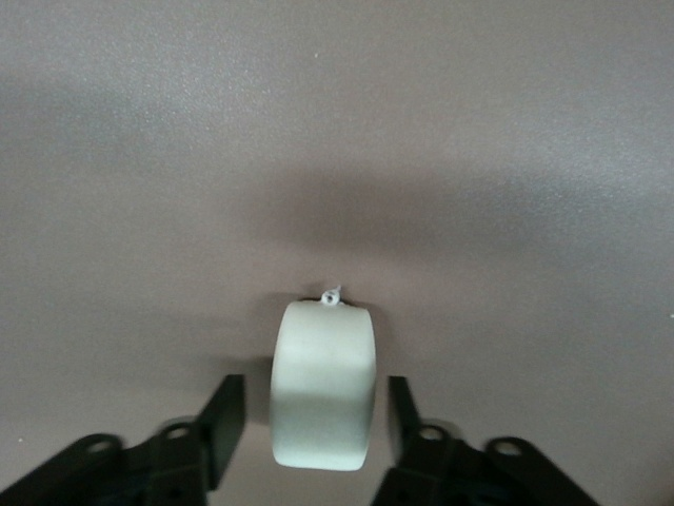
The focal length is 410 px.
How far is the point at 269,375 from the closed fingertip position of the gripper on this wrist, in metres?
0.03

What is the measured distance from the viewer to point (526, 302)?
166mm

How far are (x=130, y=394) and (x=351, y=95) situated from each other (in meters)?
0.15

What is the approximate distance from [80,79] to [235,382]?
0.396 ft

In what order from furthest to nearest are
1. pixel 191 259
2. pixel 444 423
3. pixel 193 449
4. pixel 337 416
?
pixel 444 423, pixel 191 259, pixel 337 416, pixel 193 449

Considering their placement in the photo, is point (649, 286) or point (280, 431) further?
point (649, 286)

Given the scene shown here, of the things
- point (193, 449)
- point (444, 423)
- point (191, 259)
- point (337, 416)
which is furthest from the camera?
point (444, 423)

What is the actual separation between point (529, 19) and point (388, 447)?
0.18 m

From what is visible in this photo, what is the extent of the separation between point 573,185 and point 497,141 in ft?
0.11

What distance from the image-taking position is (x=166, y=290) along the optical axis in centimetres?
16.2

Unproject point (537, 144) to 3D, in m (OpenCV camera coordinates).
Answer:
(0.073, -0.042, 0.150)

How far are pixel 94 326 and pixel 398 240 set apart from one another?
0.420ft

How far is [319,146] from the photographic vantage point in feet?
0.49

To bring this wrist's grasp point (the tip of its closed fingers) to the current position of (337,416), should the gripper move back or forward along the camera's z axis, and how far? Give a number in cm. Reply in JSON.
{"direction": "back", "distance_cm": 2.8}

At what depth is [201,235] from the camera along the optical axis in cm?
15.7

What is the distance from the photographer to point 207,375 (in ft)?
0.56

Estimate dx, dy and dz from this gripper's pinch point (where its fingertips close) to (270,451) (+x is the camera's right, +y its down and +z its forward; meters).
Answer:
(-0.021, 0.025, 0.019)

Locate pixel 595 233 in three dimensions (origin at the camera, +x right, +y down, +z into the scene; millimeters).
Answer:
(101, -9, 160)

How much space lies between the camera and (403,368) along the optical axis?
0.17m

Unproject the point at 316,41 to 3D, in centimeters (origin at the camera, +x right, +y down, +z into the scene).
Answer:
(-0.8, -7.4, 14.0)

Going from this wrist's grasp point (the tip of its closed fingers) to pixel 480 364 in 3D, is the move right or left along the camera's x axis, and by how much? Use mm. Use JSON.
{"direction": "right", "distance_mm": 70}

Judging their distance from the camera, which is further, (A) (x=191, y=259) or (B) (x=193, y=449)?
(A) (x=191, y=259)

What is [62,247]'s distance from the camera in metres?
0.16

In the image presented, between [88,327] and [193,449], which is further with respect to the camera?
[88,327]

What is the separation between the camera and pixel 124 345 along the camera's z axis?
168 mm

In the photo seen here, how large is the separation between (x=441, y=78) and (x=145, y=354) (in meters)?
0.16

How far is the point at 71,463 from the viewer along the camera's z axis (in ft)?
0.33
